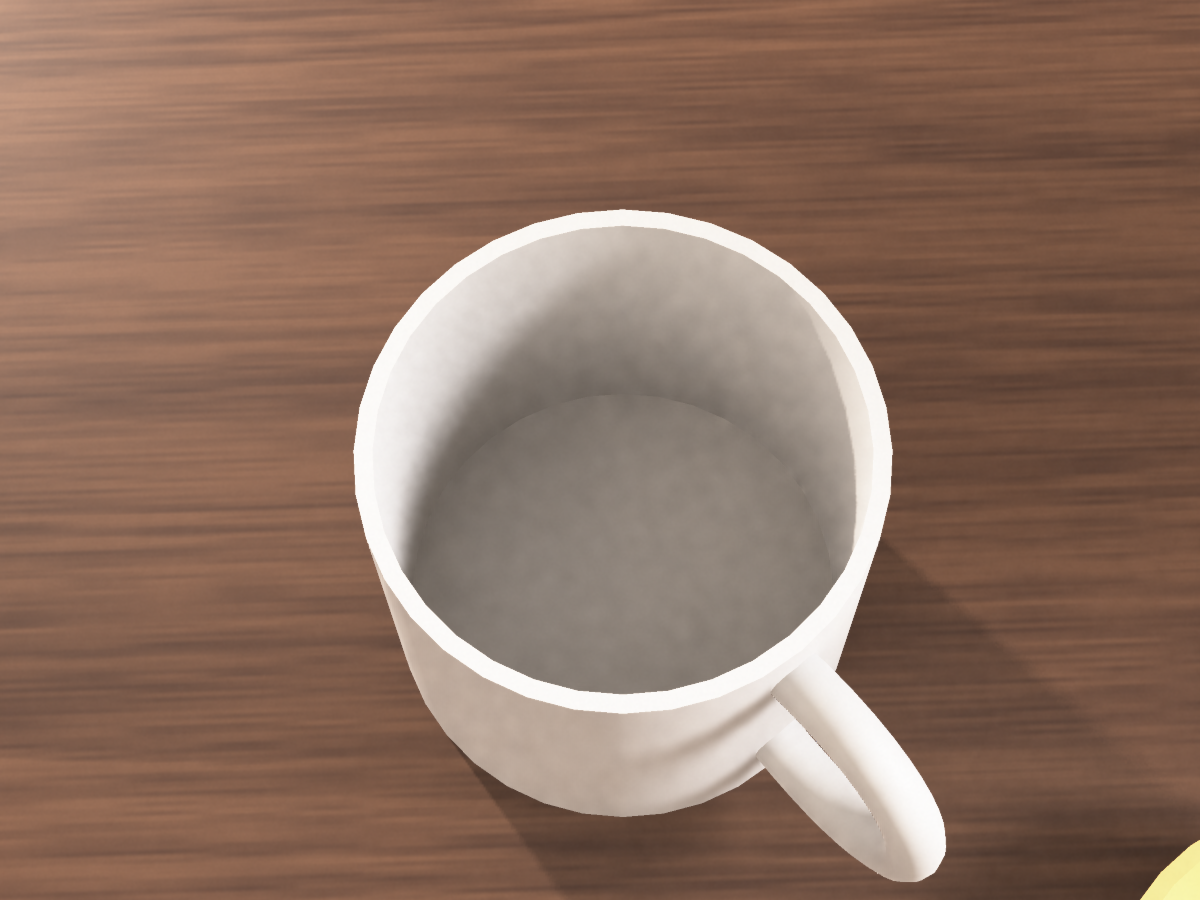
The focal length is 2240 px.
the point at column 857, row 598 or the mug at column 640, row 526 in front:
point at column 857, row 598
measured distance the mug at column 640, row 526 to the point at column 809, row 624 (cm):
8.8
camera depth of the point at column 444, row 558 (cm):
43.0
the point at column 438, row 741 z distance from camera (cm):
42.2
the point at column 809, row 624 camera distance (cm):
34.8
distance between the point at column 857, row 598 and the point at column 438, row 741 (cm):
9.4
